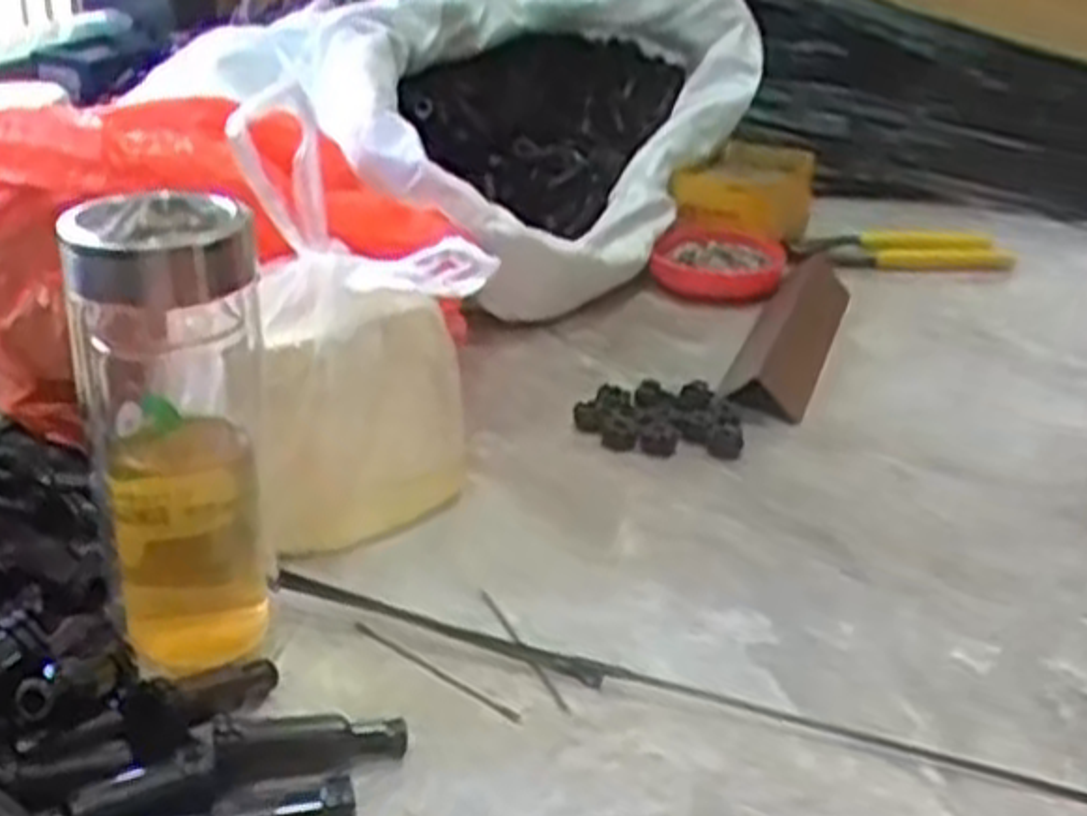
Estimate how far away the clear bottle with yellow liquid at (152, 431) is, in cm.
47.4
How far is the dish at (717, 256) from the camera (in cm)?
92.2
